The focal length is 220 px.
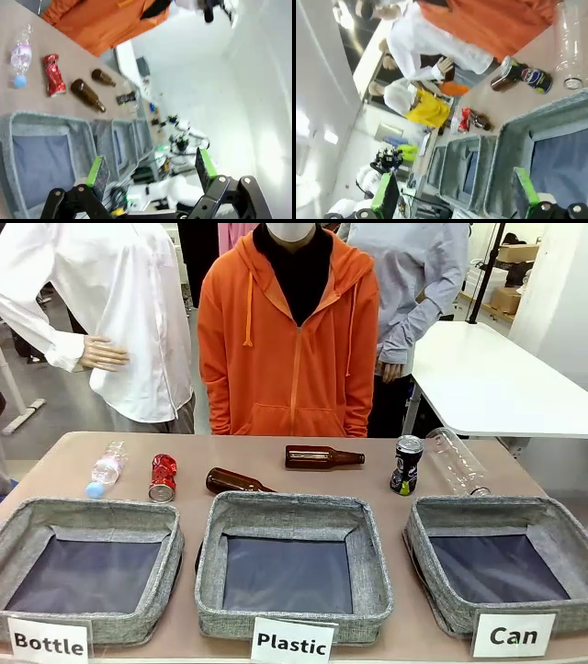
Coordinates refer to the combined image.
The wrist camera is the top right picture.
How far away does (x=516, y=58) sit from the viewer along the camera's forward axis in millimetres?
756

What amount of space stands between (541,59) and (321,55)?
10.722 feet

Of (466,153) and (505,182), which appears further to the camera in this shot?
(466,153)

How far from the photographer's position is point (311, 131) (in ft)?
10.665

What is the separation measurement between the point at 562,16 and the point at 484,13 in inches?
13.27

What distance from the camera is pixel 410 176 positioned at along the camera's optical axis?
2893 millimetres

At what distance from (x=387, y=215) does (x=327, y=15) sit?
11.042 feet

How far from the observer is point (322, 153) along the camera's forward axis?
3.886 m

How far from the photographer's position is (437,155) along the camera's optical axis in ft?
3.752

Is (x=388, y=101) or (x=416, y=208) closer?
(x=416, y=208)

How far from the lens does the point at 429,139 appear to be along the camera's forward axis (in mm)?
2683

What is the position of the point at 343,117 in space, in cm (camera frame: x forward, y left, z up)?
(458.7, 225.1, -16.4)

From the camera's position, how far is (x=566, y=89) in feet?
1.433

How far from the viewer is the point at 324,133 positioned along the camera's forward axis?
12.540ft

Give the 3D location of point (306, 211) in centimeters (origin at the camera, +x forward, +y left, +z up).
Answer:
(339.5, 274.7, -199.9)

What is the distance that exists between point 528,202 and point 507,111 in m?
0.621

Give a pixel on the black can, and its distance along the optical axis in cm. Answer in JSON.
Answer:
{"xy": [532, 77], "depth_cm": 49.6}

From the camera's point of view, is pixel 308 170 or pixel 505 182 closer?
pixel 505 182
